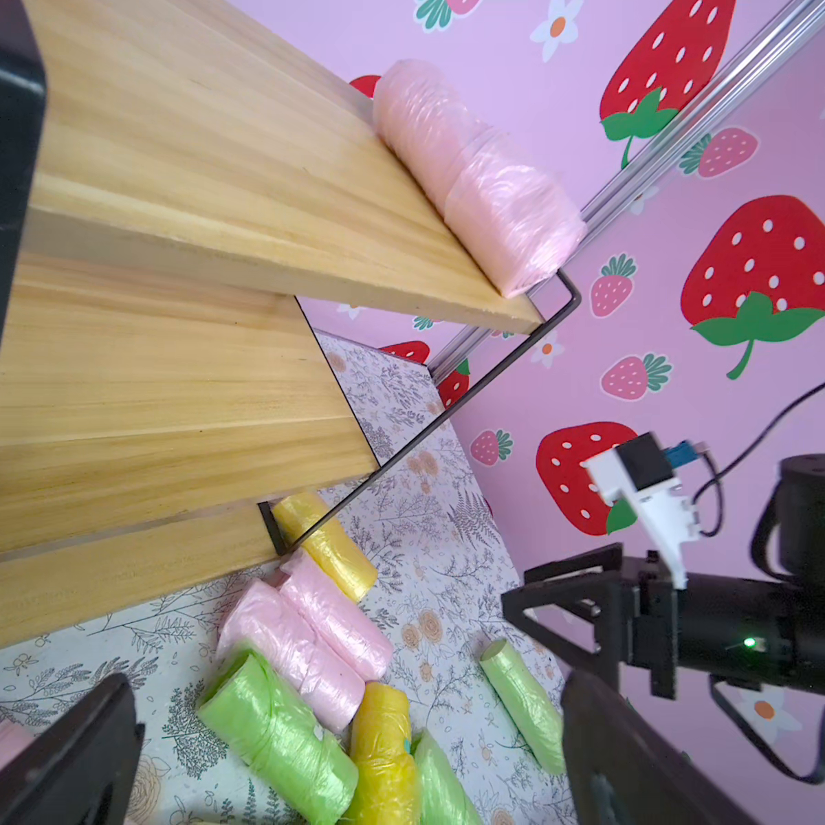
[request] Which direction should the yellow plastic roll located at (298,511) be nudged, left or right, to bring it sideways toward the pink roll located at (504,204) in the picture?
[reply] Right
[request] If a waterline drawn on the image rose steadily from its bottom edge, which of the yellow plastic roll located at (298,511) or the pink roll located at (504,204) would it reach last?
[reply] The pink roll
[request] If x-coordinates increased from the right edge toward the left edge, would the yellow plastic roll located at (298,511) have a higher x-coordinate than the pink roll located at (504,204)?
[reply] Yes
